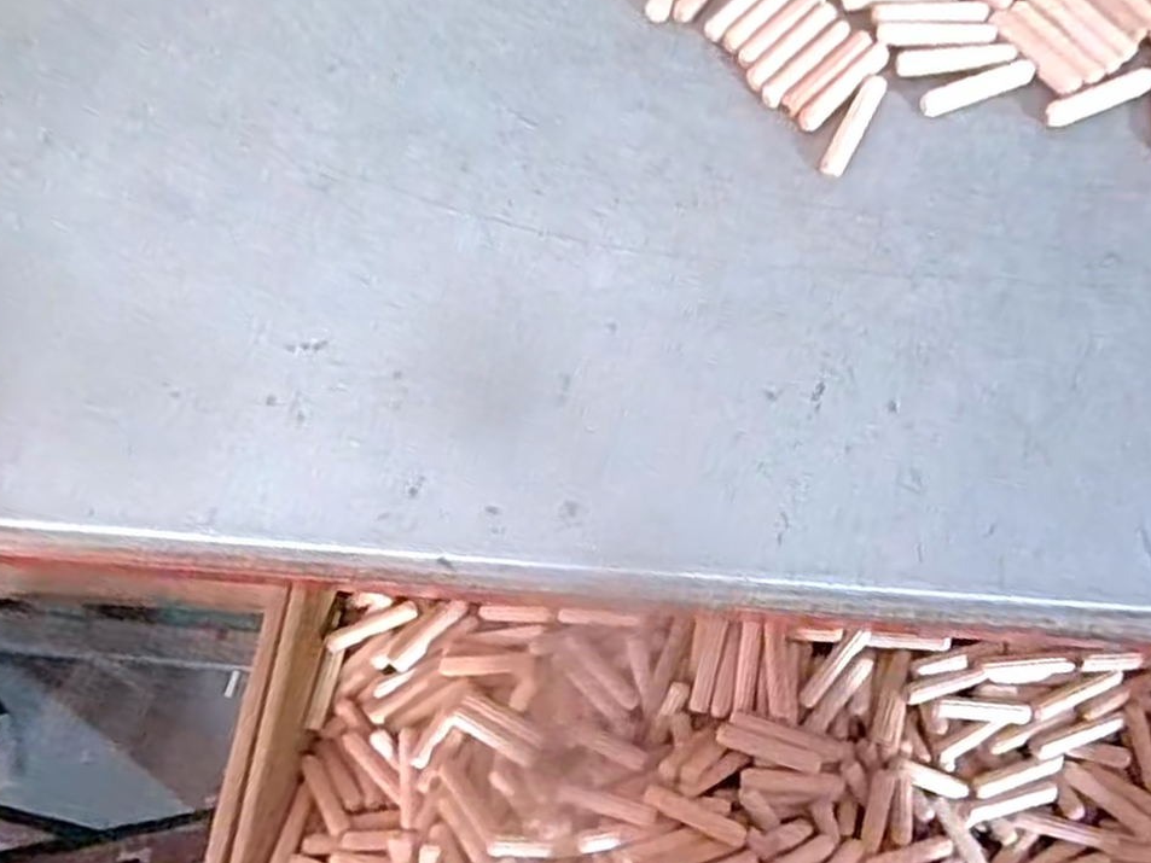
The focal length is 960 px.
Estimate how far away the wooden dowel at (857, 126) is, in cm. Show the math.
Endpoints: (880, 75), (826, 176)
Physical span ≈ 2.8 cm
Span in the image = √((880 - 826)² + (176 - 75)²) = 115 px
Distance from the camera = focal length × physical span / span in the image = 960 × 2.8 / 115 = 23.4 cm
